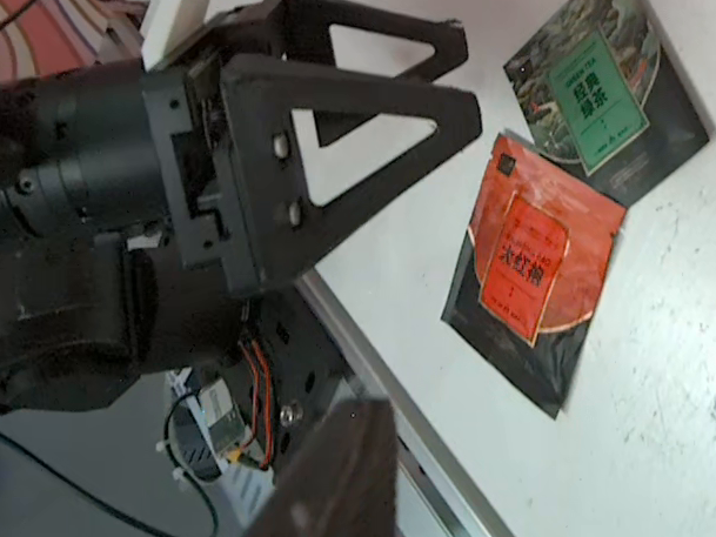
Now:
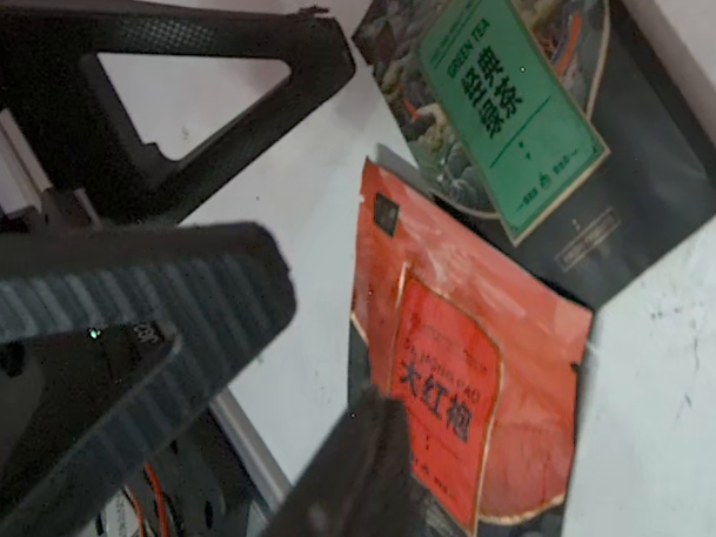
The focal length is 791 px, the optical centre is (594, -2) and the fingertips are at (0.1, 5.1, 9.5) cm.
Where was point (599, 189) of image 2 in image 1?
[640, 144]
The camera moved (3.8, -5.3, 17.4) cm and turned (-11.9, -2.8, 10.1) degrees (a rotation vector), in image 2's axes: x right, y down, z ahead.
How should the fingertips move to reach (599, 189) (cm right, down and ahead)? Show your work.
Same point in image 1: (640, 144)
Lens distortion: small
Corrected for the turn = (640, 144) rotated by (11.9, 2.8, -10.1) degrees = (688, -34)
Shift in y = -34 - 189 = -223 px
Pixels from centre = -34 - (-2) = -32 px
Depth = (focal length * move down - pixels from centre * move ahead) / shift = (791 * (-5.3) - (-32) * 17.4) / (-223) = (-4192.3 - (-556.8)) / (-223) = -3635.5 / (-223) = 16.3 cm
Right of the camera: about 0.1 cm
Down from the camera: about 3.7 cm
Offset = (right, down, depth) - fingertips = (0.1, 3.7, 16.3) - (0.1, 5.1, 9.5) = (0.0, -1.4, 6.8) cm
Between the fingers? no
